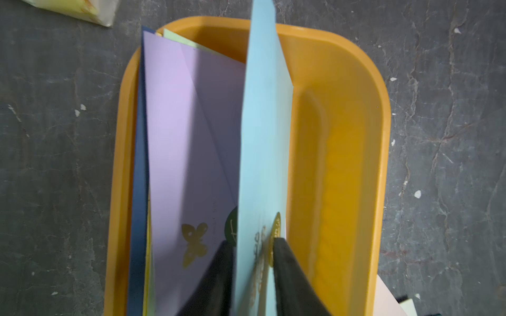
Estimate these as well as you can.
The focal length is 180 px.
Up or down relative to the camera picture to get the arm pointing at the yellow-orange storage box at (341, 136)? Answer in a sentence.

To aim directly at the yellow-orange storage box at (341, 136), the end effector must shift, in its own camera frame, up.

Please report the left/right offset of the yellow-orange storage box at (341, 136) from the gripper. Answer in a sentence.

Relative to the jaws, the side-to-side position of the yellow-orange storage box at (341, 136) is 2.8 inches right.

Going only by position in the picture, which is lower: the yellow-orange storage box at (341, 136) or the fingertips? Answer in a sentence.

In the picture, the fingertips appear lower than the yellow-orange storage box at (341, 136).

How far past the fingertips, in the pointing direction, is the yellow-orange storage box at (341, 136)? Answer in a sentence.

The remaining forward travel before the fingers are even with the yellow-orange storage box at (341, 136) is 2.7 inches.

